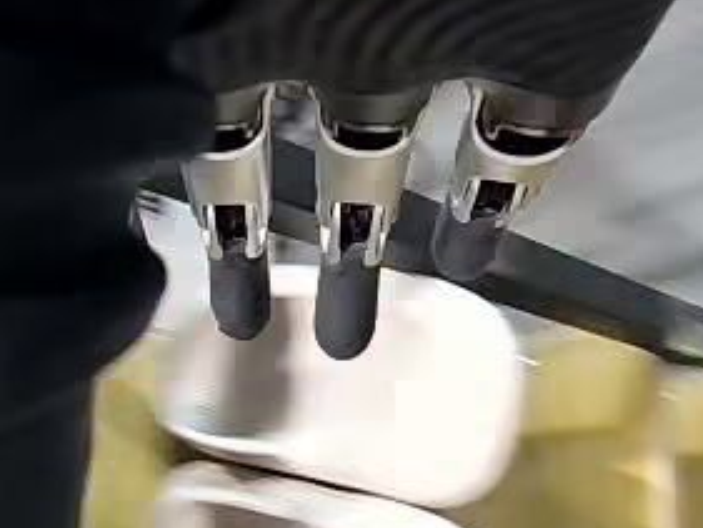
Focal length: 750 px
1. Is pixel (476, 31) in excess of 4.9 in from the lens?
No.
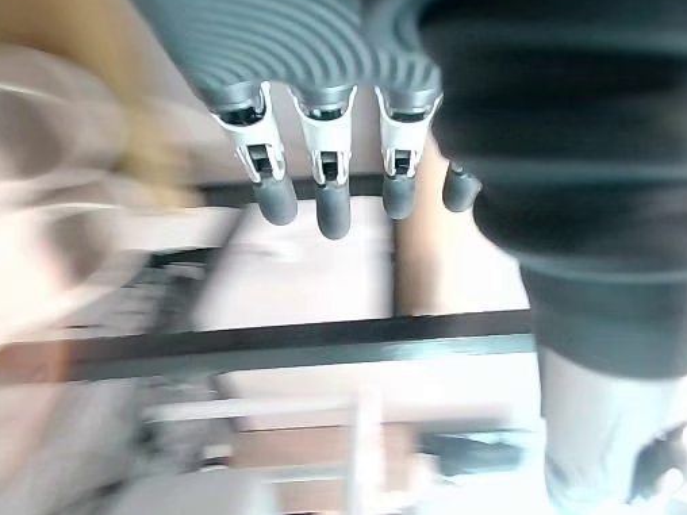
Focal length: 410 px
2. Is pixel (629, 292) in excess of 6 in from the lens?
No.
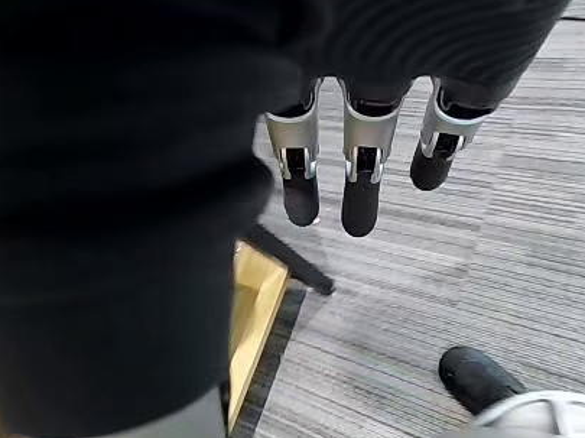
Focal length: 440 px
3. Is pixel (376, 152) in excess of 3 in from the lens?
Yes.
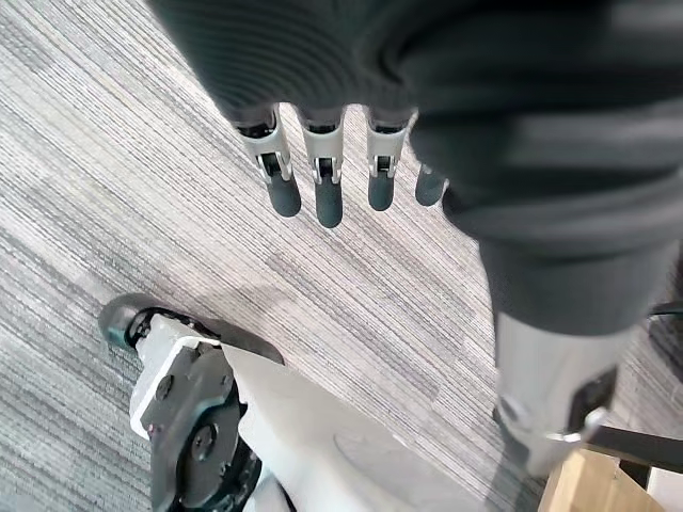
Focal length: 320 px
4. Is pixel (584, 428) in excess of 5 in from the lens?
No.
